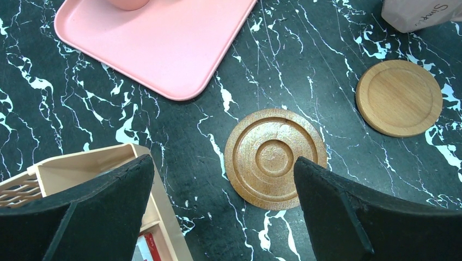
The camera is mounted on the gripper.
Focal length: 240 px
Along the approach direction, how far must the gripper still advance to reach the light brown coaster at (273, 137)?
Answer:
~8.0 cm
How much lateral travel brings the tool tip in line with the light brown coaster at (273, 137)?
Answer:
5.4 cm right
